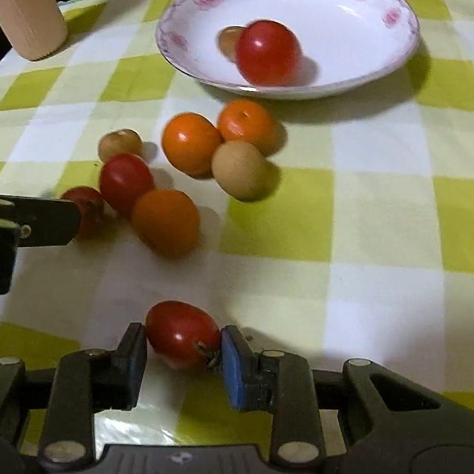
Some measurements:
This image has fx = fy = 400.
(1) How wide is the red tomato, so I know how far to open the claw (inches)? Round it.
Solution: 1
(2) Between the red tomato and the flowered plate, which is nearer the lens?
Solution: red tomato
